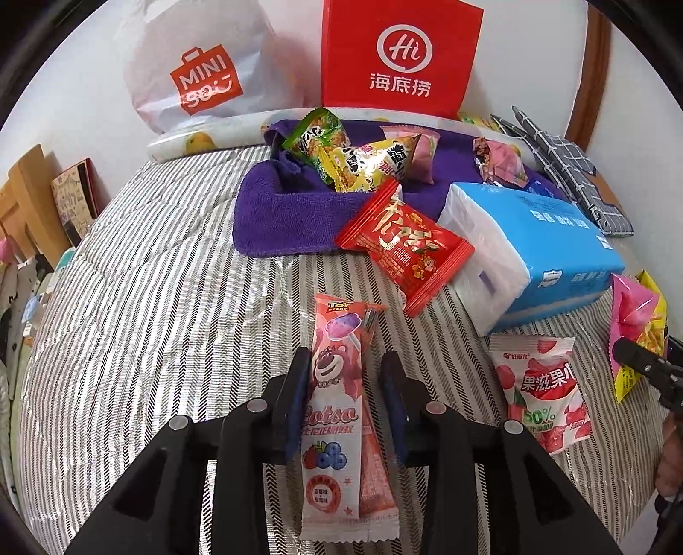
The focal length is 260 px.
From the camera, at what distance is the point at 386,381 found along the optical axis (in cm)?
10.0

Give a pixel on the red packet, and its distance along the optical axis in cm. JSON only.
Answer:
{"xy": [406, 248], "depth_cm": 14.1}

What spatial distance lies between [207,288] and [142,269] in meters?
0.070

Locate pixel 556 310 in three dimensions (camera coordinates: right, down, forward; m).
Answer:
(0.149, 0.014, 0.143)

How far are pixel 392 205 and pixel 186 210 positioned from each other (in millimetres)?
192

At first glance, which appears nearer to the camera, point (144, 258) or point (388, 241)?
point (388, 241)

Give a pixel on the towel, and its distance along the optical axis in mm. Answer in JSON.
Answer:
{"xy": [278, 214], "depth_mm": 155}

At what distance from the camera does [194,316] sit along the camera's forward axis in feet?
0.450

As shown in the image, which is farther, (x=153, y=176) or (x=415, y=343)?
(x=153, y=176)

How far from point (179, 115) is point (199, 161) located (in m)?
0.092

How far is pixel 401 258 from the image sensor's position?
0.142m

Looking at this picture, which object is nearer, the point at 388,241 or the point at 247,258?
the point at 388,241

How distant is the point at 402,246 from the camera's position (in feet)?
0.465

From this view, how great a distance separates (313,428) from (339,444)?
0.012 m

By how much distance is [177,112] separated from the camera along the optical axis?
0.249 metres

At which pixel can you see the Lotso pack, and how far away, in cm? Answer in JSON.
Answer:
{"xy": [333, 427], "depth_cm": 8.8}

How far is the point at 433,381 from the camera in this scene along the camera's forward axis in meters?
0.122

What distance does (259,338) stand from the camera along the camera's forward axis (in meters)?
0.132

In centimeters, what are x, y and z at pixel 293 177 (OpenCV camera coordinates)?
(-4.3, -9.1, 19.6)

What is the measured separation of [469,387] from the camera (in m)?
0.120
